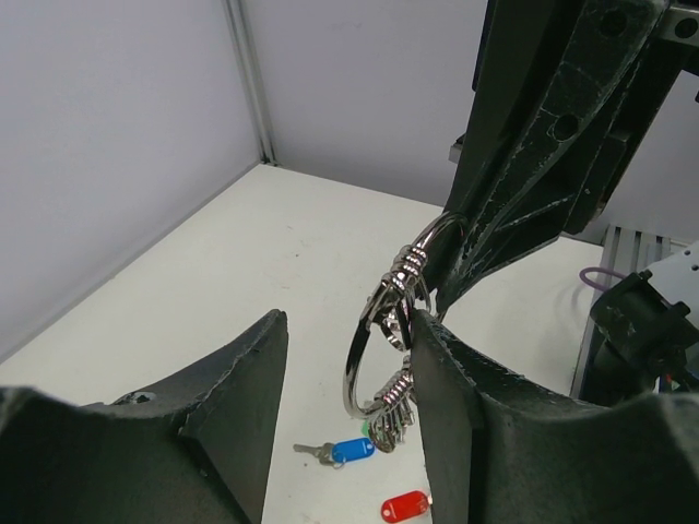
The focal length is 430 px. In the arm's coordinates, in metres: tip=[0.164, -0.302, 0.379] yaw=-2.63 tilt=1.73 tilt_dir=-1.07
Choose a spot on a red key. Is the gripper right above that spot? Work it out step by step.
Red key: at (411, 504)
Going straight down, the gripper lands: below the image
Offset right in the image ≈ 0.034 m
Offset up in the image ≈ 0.063 m
Image right, in the arm's axes = (cos(yaw), sin(yaw)) = (cos(-2.63), sin(-2.63)) = (-0.872, -0.490)
Image up, in the arm's axes = (-sin(yaw), cos(yaw)) = (0.490, -0.872)
Move = offset right * image right + offset up * image up = 0.034 * (-0.872, -0.490) + 0.063 * (0.490, -0.872) = (0.001, -0.072) m
New position = tip + move = (0.164, -0.302) + (0.001, -0.072) = (0.165, -0.374) m
Distance to move = sqrt(0.001^2 + (-0.072)^2) = 0.072 m
Lined up (within 0.02 m)? 0.072 >= 0.02, so no
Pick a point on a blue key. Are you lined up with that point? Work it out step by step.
Blue key: at (360, 448)
Going straight down, the gripper lands: below the image
Offset right in the image ≈ -0.016 m
Offset up in the image ≈ 0.123 m
Image right, in the arm's axes = (cos(yaw), sin(yaw)) = (cos(-2.63), sin(-2.63)) = (-0.872, -0.490)
Image up, in the arm's axes = (-sin(yaw), cos(yaw)) = (0.490, -0.872)
Move = offset right * image right + offset up * image up = -0.016 * (-0.872, -0.490) + 0.123 * (0.490, -0.872) = (0.074, -0.099) m
New position = tip + move = (0.164, -0.302) + (0.074, -0.099) = (0.238, -0.401) m
Distance to move = sqrt(0.074^2 + (-0.099)^2) = 0.124 m
Lined up (within 0.02 m)? 0.124 >= 0.02, so no
